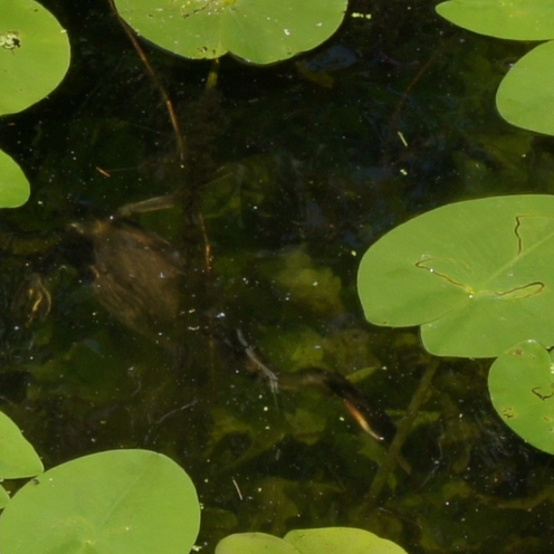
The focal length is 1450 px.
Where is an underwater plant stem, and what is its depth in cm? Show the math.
Position in the image: (400, 437)
Edge pixels: (363, 513), (437, 357)
Span in pixels = sqrt((437 - 363)**2 + (513 - 357)**2) = 173 px
True span ~ 15.0 cm
Distance = focal length * true span / span in pixels = 1450 * 15.0 / 173 = 125.7 cm
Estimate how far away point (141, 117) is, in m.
1.435
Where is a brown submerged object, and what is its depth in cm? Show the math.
Position in the image: (158, 307)
Edge pixels: (73, 227), (392, 437)
Span in pixels = sqrt((392 - 73)**2 + (437 - 227)**2) = 382 px
True span ~ 35.1 cm
Distance = focal length * true span / span in pixels = 1450 * 35.1 / 382 = 133.2 cm
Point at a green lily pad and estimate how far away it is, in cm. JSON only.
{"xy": [102, 524], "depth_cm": 116.9}
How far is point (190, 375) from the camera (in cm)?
128.9
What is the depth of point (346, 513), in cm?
123.7
